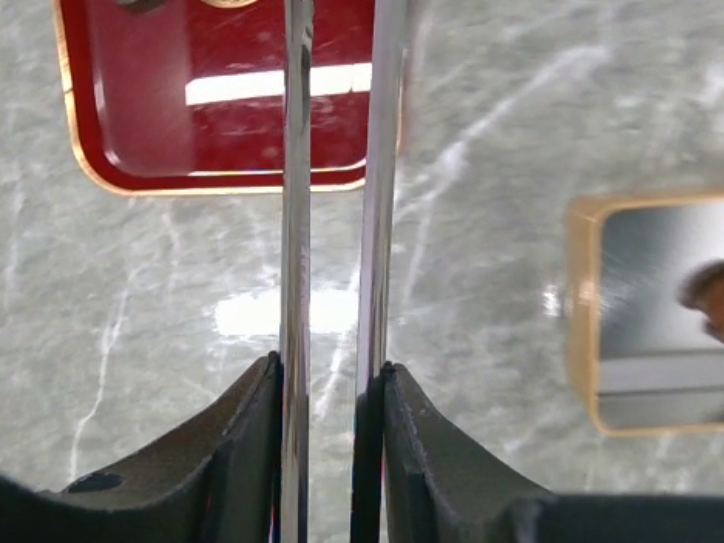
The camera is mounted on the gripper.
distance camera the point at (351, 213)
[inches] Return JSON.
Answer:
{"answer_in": 13.0}
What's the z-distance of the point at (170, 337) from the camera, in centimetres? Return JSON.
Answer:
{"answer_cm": 35.4}
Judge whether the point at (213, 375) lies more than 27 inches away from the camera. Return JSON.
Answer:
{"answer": false}
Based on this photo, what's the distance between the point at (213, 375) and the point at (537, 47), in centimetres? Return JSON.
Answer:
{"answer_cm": 25.3}
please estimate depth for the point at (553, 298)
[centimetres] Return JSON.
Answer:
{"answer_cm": 33.3}
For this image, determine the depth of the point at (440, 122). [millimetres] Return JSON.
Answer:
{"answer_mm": 318}
